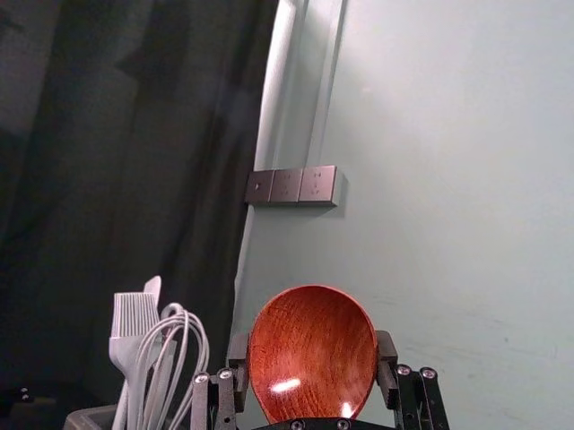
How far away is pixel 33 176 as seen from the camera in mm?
660

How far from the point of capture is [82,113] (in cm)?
71.8

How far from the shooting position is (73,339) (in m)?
0.692

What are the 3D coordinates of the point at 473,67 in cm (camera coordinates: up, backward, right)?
(30.0, -70.6, 37.7)

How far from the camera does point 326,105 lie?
89.7 cm

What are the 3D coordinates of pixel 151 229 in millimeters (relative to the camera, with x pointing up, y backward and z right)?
(-31, -791, -303)

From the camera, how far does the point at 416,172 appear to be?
716 mm

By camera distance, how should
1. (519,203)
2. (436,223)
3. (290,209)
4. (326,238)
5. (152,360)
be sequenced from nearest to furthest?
1. (152,360)
2. (519,203)
3. (436,223)
4. (326,238)
5. (290,209)

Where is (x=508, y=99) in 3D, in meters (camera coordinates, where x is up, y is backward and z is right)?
(0.216, -0.652, 0.415)

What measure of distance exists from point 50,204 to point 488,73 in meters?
0.890

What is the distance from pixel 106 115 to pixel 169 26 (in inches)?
11.35

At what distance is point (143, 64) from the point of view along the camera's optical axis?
80.6 cm

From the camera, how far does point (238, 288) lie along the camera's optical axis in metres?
0.886

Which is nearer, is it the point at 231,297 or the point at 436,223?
the point at 436,223

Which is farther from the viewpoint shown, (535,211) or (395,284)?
(395,284)

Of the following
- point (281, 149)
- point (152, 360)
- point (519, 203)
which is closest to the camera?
point (152, 360)

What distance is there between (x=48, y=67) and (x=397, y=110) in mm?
716

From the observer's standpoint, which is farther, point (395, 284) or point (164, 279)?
point (164, 279)

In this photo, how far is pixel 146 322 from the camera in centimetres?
24.5

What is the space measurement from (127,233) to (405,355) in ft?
2.013

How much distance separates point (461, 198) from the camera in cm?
65.4

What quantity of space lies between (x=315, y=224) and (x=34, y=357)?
2.001 ft

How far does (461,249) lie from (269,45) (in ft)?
2.613
